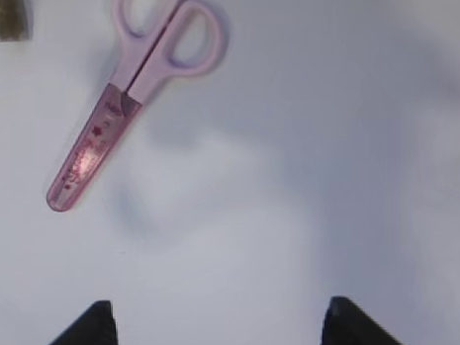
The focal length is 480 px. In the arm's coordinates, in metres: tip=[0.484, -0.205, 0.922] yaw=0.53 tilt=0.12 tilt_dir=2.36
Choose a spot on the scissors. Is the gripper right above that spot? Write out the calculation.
Scissors: pixel (146, 63)
Where the gripper would land: (220, 182)
Offset right in the image ≈ -0.035 m
Offset up in the image ≈ 0.057 m
Image right, in the arm's axes = (cos(yaw), sin(yaw)) = (cos(0.53), sin(0.53)) = (0.863, 0.506)
Image up, in the arm's axes = (-sin(yaw), cos(yaw)) = (-0.506, 0.863)
Move = offset right * image right + offset up * image up = -0.035 * (0.863, 0.506) + 0.057 * (-0.506, 0.863) = (-0.059, 0.031) m
Target = tip + move = (0.484, -0.205) + (-0.059, 0.031) = (0.425, -0.174) m
Distance to move = sqrt((-0.059)^2 + 0.031^2) = 0.067 m
Lined up (within 0.02 m)? 0.067 >= 0.02, so no
